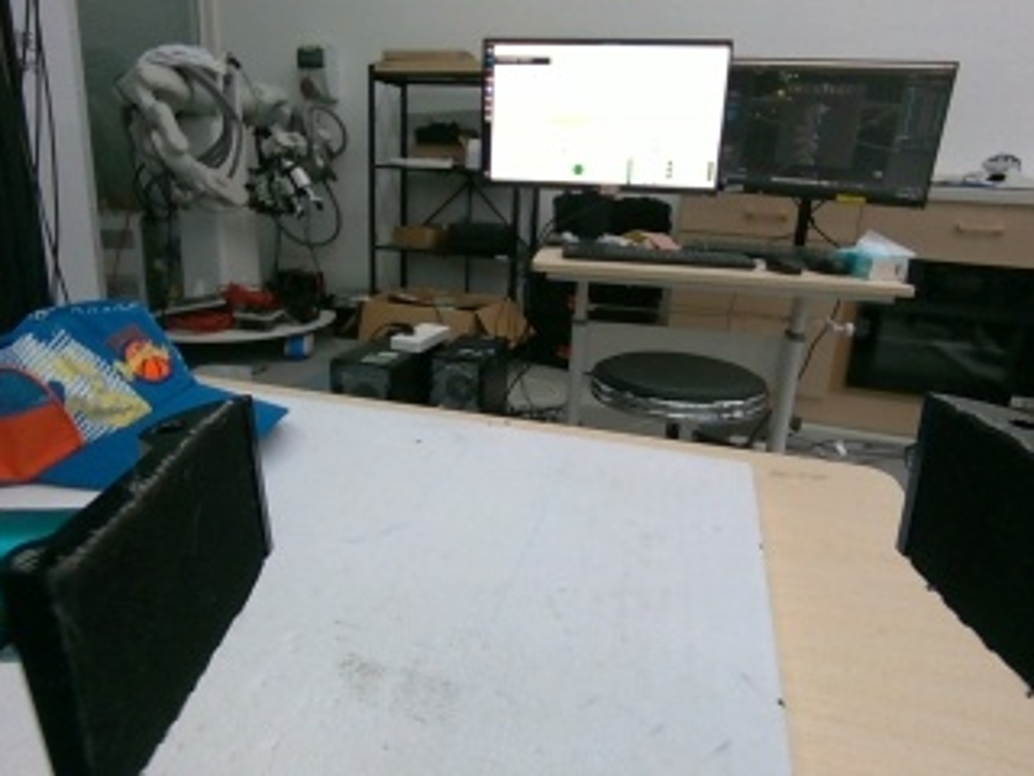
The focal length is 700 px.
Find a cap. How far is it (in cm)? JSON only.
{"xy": [66, 402], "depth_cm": 42.3}
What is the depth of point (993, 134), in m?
2.536
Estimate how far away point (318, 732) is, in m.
0.251
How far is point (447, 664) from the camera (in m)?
0.290
